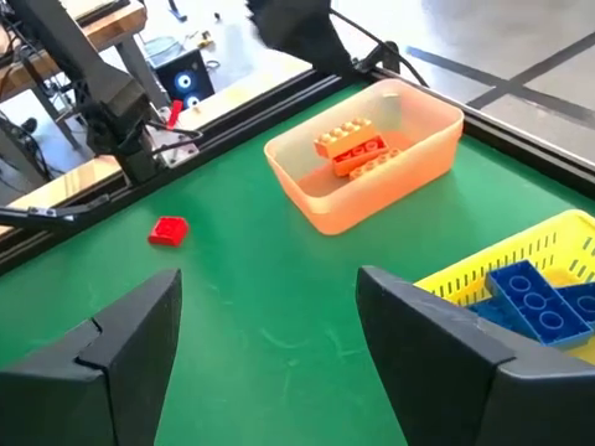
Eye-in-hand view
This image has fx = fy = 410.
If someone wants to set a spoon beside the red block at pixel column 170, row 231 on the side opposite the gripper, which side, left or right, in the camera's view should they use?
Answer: left
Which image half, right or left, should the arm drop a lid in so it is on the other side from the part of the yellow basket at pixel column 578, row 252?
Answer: left
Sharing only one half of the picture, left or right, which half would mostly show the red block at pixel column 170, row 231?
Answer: left
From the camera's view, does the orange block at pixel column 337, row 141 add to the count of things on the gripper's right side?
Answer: yes
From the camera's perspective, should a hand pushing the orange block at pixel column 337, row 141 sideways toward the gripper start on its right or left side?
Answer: right
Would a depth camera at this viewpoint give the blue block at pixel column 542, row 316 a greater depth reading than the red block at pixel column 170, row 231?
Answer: no
